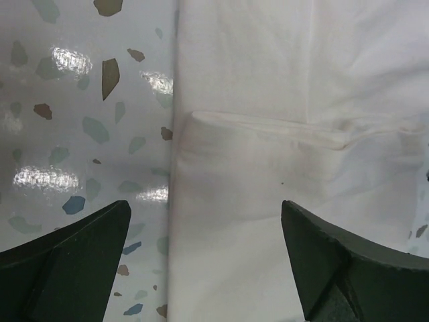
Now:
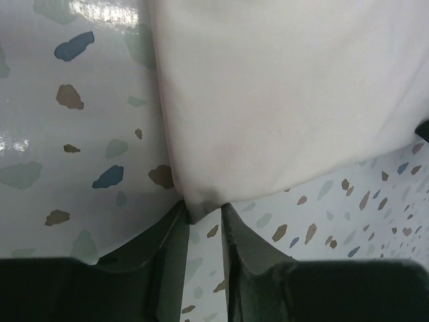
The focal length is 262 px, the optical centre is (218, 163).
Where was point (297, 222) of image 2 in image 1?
out of view
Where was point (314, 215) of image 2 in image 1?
out of view
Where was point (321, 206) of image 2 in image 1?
out of view
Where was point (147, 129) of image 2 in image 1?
[160, 285]
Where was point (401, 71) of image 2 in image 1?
hidden
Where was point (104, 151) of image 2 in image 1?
[134, 296]
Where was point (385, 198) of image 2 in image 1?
out of view
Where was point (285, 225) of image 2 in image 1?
out of view
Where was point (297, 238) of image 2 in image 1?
out of view
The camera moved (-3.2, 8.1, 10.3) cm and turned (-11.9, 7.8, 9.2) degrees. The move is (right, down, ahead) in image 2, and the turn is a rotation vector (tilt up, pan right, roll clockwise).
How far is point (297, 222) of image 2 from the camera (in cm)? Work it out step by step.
In image 1: out of view, so can't triangulate
Depth ≈ 21.2 cm
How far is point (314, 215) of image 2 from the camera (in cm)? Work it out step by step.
In image 1: out of view, so can't triangulate
Depth ≈ 22.0 cm
